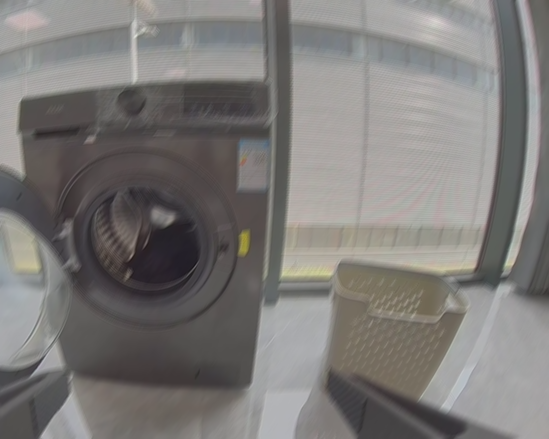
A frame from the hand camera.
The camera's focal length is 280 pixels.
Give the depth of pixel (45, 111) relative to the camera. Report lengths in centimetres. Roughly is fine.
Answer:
About 45 centimetres
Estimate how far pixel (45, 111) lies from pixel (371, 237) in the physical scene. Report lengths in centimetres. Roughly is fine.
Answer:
About 144 centimetres
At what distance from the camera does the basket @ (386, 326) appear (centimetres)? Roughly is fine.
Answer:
About 70 centimetres
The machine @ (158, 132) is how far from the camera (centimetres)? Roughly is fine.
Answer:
About 52 centimetres
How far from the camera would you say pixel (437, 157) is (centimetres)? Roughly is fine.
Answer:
About 139 centimetres
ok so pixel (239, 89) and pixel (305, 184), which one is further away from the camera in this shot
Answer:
Pixel (305, 184)
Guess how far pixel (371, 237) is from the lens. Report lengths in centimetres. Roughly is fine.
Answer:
About 144 centimetres
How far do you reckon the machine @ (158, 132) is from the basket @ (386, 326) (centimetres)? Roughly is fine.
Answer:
About 72 centimetres
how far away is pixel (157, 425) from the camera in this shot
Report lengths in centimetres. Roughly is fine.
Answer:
About 57 centimetres
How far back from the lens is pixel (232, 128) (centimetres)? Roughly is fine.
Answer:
About 55 centimetres
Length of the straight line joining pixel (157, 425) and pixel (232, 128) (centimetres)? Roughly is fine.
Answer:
About 75 centimetres
